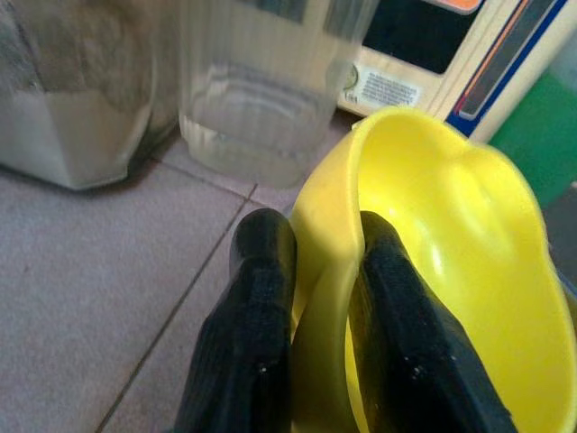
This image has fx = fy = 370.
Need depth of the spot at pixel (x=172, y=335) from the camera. about 5.8 inches
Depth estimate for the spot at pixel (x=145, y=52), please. about 6.0 inches
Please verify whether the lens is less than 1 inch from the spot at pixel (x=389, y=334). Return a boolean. false
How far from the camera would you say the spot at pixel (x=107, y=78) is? about 5.7 inches
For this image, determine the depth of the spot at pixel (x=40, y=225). about 6.6 inches
